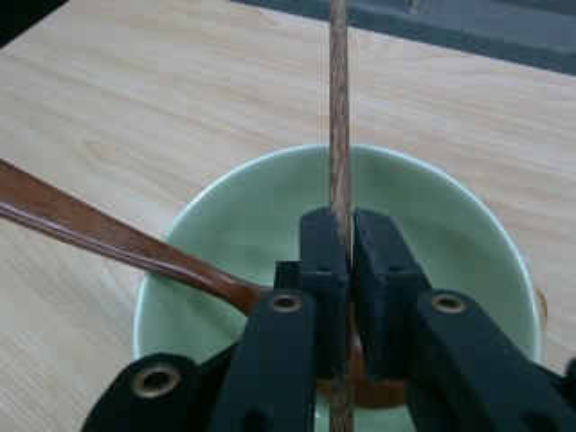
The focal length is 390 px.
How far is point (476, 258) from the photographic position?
13.1cm

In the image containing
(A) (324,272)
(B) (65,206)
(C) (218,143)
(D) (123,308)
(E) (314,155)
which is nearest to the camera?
(A) (324,272)

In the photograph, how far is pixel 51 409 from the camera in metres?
0.181

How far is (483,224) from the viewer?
0.126 m

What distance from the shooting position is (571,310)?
6.69 inches

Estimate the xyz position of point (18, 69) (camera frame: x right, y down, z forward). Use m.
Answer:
(-0.223, -0.122, 0.334)

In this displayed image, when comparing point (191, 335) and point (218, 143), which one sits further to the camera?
point (218, 143)

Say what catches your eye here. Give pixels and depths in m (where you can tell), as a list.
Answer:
- wooden spoon [63,220]: 0.125 m
- single chopstick [339,108]

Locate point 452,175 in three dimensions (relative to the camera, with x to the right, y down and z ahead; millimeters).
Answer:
(94, -23, 218)

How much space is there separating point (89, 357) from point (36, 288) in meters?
0.055

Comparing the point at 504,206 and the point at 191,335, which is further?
the point at 504,206

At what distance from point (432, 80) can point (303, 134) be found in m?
0.099

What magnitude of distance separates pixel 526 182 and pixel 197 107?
0.216 meters

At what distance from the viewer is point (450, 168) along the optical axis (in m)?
0.221

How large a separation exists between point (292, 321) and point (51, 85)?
33.5cm

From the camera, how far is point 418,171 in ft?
0.461

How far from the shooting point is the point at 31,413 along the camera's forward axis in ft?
0.595

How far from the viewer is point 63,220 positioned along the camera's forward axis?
0.125 m
